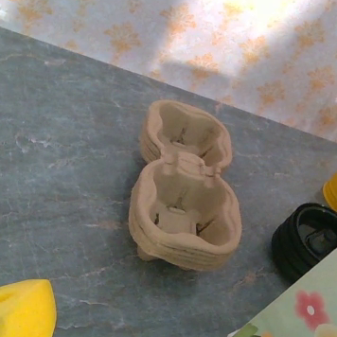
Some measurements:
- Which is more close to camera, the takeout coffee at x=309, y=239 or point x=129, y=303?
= point x=129, y=303
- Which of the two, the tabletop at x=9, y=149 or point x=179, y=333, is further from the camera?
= tabletop at x=9, y=149
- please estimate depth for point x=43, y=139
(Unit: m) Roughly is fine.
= 0.44
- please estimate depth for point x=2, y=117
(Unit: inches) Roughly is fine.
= 17
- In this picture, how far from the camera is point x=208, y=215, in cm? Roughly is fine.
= 39
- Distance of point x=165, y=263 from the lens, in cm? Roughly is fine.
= 38
